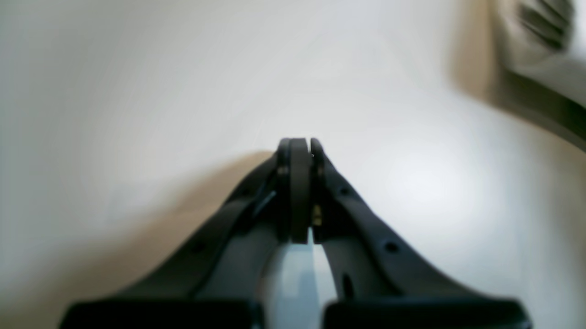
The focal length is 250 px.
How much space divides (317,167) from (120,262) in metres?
0.11

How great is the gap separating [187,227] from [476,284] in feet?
0.54

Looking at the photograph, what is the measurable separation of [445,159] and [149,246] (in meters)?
0.18

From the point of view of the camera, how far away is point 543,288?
0.15m

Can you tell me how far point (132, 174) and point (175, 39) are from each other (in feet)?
0.28

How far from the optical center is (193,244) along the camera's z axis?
0.06 meters

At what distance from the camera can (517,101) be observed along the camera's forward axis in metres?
0.18

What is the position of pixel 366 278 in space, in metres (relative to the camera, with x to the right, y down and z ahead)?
(0.018, 0.029, 0.065)

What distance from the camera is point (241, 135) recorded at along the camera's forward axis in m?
0.14

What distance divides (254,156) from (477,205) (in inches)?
5.54

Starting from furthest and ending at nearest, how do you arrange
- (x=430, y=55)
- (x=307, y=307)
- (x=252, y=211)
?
(x=430, y=55), (x=307, y=307), (x=252, y=211)

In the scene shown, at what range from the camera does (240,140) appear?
5.65 inches

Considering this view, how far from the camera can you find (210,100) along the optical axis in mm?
145

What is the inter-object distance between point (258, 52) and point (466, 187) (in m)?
0.16

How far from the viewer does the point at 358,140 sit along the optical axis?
0.15 meters

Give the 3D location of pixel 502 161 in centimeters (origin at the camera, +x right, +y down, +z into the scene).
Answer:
(13.6, -0.3, 16.3)

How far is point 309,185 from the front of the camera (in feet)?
0.33

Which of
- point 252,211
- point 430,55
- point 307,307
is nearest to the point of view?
point 252,211

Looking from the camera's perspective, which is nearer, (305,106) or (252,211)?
(252,211)

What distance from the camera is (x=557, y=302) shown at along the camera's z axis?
0.481ft

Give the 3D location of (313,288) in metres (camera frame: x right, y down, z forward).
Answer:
(0.008, 0.063, 0.129)

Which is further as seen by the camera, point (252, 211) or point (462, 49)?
point (462, 49)
